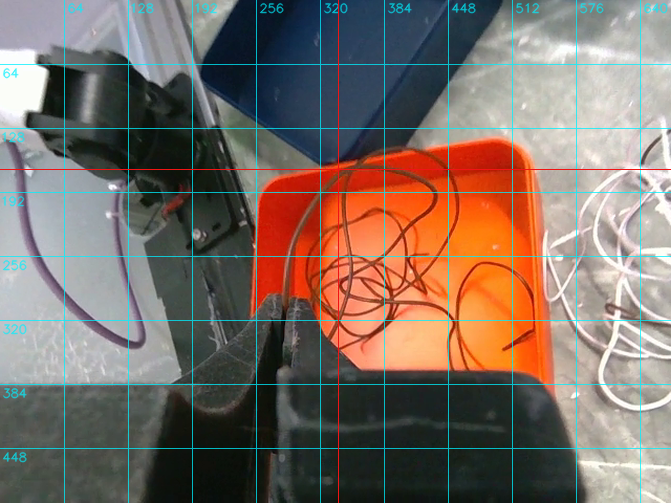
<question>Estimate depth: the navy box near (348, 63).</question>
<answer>38.5 centimeters</answer>
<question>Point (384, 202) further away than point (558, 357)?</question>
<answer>yes</answer>
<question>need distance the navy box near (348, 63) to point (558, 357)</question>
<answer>27.5 centimeters</answer>
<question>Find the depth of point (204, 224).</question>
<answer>42.0 centimeters</answer>
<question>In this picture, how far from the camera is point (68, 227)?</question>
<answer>53.0 centimeters</answer>
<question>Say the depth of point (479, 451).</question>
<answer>3.1 centimeters</answer>
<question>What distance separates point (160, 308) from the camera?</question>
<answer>43.5 centimeters</answer>
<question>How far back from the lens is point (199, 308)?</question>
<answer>41.1 centimeters</answer>
